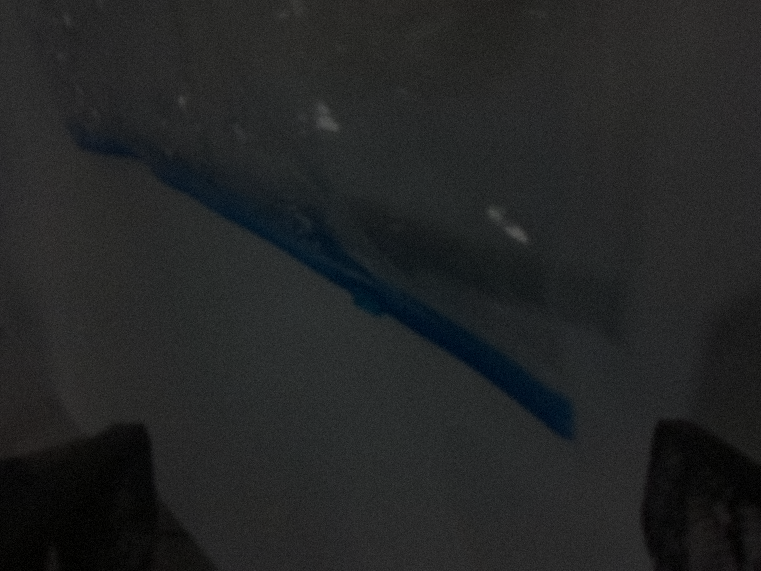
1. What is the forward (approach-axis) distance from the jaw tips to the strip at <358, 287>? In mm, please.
The fingertips would draw even with the strip at <358, 287> after a forward move of 78 mm.
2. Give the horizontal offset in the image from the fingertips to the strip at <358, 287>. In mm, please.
The lateral move that lines the hand up with the strip at <358, 287> is 7 mm to the left.
